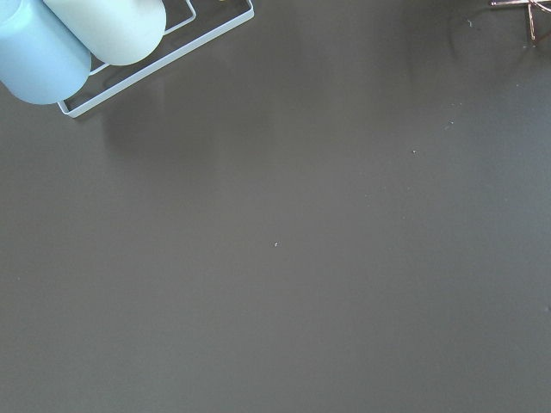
Operator: Range to the spot at (178, 275)? Roughly is fine. Don't use digits.
Robot: sixteen inches
Operator: Tell me how far into the scene the spot at (114, 326) sits, measured from the camera. Roughly is fine. Don't use digits.
Robot: sixteen inches
Operator: Give me the direct distance from the spot at (156, 181) to the spot at (134, 354). Roughly is fine. Don't use digits.
Robot: seven inches
Operator: Would you say the spot at (156, 181) sits under 20 inches away from the camera?
Robot: yes
Operator: how far between the spot at (114, 326) and the spot at (4, 365)
Roughly is fine. Don't use digits.
Robot: five inches
